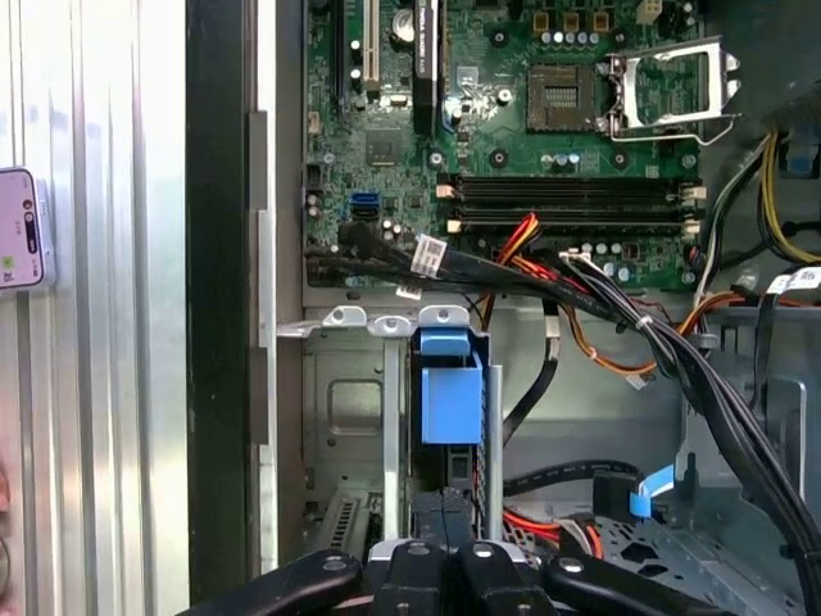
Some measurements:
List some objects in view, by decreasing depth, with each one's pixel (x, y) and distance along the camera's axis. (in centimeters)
green motherboard: [522, 87]; 31.4 cm
blue plastic drive bracket: [452, 403]; 17.6 cm

